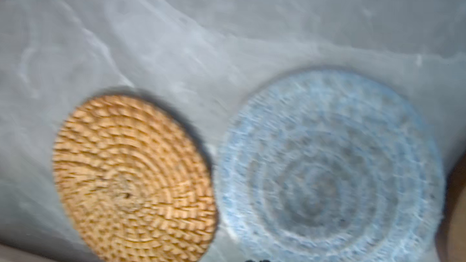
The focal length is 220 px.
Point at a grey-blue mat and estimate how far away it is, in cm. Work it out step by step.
Location: (327, 188)
Edge pixels: (243, 105), (419, 258)
Span in the image = √((419 - 243)² + (258 - 105)²) = 233 px
True span ≈ 10.8 cm
Depth = focal length · true span / span in the image = 220 · 10.8 / 233 = 10.2 cm
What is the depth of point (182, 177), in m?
0.118
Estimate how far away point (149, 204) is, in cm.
12.7
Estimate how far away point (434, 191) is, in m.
0.091
